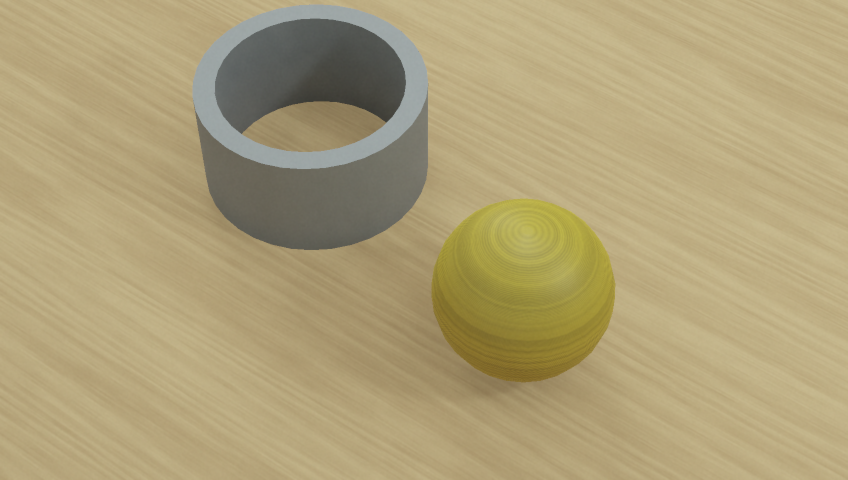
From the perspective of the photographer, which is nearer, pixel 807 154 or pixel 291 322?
pixel 291 322

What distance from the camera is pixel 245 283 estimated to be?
1.900 ft

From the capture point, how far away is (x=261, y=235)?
0.590 meters

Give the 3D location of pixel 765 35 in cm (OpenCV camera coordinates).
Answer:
(15.6, -9.4, 67.1)

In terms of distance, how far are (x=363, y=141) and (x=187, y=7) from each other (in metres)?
0.166

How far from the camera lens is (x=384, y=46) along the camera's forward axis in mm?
601

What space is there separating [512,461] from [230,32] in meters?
0.212

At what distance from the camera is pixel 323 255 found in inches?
23.16

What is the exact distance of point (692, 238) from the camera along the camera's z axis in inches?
23.38

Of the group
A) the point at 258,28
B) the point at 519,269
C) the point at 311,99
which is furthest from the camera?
the point at 311,99

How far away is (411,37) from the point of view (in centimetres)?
67.1

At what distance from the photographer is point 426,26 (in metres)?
0.676

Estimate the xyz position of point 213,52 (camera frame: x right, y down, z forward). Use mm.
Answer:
(-85, -76, 594)

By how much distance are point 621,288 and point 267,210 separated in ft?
0.467

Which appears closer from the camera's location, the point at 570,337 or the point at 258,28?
the point at 570,337

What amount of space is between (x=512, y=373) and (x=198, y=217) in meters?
0.159

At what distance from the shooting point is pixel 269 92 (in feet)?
2.070
